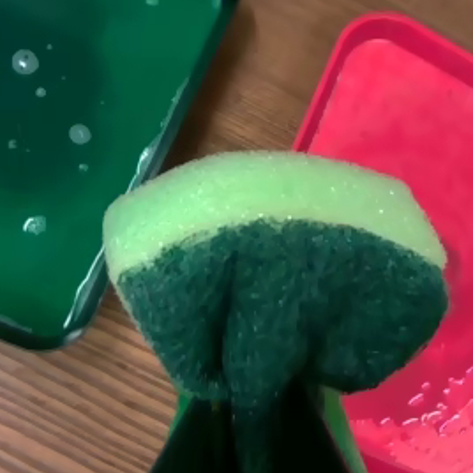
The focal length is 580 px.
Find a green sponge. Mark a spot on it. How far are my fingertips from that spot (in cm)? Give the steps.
Where the fingertips would meet: pixel (249, 405), depth ≈ 9.5 cm
Green sponge: pixel (276, 256), depth ≈ 7.7 cm
Ahead = object depth - fingertip depth = 7.7 - 9.5 = -1.8 cm
Right of the fingertips ≈ 0.4 cm
Down from the fingertips ≈ -2.6 cm
Total distance = sqrt(ahead^2 + right^2 + down^2) = sqrt((-1.8)^2 + 0.4^2 + (-2.6)^2) = 3.2 cm
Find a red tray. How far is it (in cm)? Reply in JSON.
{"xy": [420, 113], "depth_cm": 41.0}
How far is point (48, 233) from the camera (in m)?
0.321
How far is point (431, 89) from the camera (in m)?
0.417
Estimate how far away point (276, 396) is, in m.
0.084
